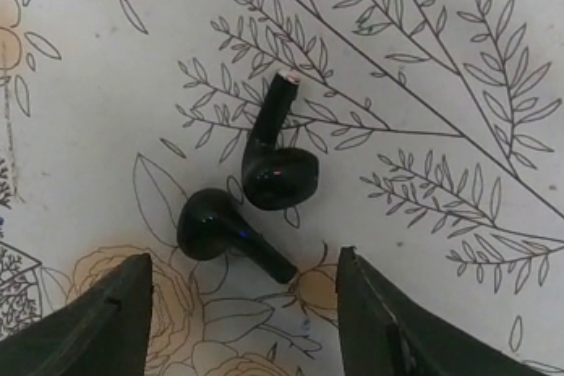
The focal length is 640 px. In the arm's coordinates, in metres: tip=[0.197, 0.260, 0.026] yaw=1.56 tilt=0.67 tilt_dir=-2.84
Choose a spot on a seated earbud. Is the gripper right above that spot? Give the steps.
Seated earbud: pixel (279, 175)
Where the gripper would land: (250, 260)
Gap right in the image: about 0.008 m
Gap up in the image: about 0.022 m
Image right, in the arm's axes = (cos(yaw), sin(yaw)) = (cos(1.56), sin(1.56)) = (0.011, 1.000)
Image up, in the arm's axes = (-sin(yaw), cos(yaw)) = (-1.000, 0.011)
Move = gap right * image right + gap up * image up = 0.008 * (0.011, 1.000) + 0.022 * (-1.000, 0.011) = (-0.022, 0.008) m
Goal = tip + move = (0.197, 0.260) + (-0.022, 0.008) = (0.175, 0.268) m
Distance to move = sqrt((-0.022)^2 + 0.008^2) = 0.023 m
Lined up (within 0.02 m)? 0.023 >= 0.02, so no
